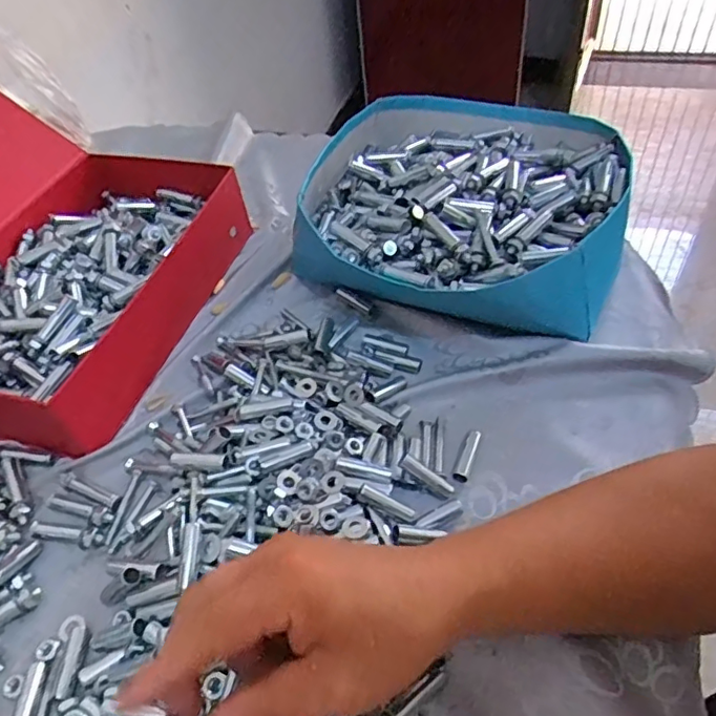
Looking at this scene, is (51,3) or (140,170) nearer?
(140,170)

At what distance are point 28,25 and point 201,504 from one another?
42.24 inches

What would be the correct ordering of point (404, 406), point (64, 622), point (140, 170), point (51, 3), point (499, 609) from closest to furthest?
1. point (499, 609)
2. point (64, 622)
3. point (404, 406)
4. point (140, 170)
5. point (51, 3)

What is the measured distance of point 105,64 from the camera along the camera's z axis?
3.779 feet

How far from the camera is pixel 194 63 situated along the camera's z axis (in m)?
1.454

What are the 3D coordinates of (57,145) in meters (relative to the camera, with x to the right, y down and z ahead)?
(-0.304, -0.215, 0.596)

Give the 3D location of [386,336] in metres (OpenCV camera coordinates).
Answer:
(0.025, -0.019, 0.510)

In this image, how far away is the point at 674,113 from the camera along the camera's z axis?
2.436m

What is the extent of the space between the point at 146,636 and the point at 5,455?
206 mm

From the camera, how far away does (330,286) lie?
556 millimetres

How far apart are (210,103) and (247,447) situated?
4.791 feet

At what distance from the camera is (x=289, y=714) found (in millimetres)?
245

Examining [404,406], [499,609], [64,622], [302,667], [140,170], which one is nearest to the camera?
[302,667]

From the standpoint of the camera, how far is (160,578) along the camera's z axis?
364mm

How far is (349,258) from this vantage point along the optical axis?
473mm

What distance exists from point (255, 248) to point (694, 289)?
1.357 m

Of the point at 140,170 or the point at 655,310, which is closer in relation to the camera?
the point at 655,310

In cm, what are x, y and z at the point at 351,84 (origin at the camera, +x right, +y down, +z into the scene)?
(-2.2, -89.2, 192.3)

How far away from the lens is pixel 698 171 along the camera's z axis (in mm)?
2362

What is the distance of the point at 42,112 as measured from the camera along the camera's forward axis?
27.15 inches

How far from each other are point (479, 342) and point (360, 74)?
171.5cm

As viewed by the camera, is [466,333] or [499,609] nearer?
[499,609]

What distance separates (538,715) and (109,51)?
126.8cm
